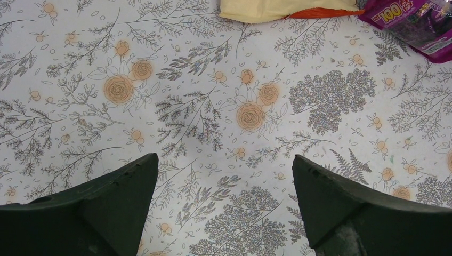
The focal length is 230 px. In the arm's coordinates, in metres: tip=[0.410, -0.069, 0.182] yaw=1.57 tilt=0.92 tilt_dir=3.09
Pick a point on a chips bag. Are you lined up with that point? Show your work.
Chips bag: at (245, 10)
Spot straight below the gripper: (217, 149)
Error right in the picture ≈ 0.037 m
Error up in the picture ≈ 0.187 m
Picture right, in the arm's axes = (cos(yaw), sin(yaw)) = (cos(1.57), sin(1.57)) = (0.001, 1.000)
Picture up, in the arm's axes = (-sin(yaw), cos(yaw)) = (-1.000, 0.001)
Move = error right × picture right + error up × picture up = 0.037 × (0.001, 1.000) + 0.187 × (-1.000, 0.001) = (-0.187, 0.037) m
Goal = tip + move = (0.410, -0.069) + (-0.187, 0.037) = (0.223, -0.032) m
Distance to move = √((-0.187)² + 0.037²) = 0.191 m
Lined up (within 0.02 m)? 0.191 ≥ 0.02, so no
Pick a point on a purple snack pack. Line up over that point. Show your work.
Purple snack pack: at (416, 20)
Spot straight below the gripper: (217, 149)
Error right in the picture ≈ 0.247 m
Error up in the picture ≈ 0.162 m
Picture right, in the arm's axes = (cos(yaw), sin(yaw)) = (cos(1.57), sin(1.57)) = (0.001, 1.000)
Picture up, in the arm's axes = (-sin(yaw), cos(yaw)) = (-1.000, 0.001)
Move = error right × picture right + error up × picture up = 0.247 × (0.001, 1.000) + 0.162 × (-1.000, 0.001) = (-0.162, 0.247) m
Goal = tip + move = (0.410, -0.069) + (-0.162, 0.247) = (0.248, 0.178) m
Distance to move = √((-0.162)² + 0.247²) = 0.295 m
Lined up before the move (within 0.02 m)? 0.295 ≥ 0.02, so no
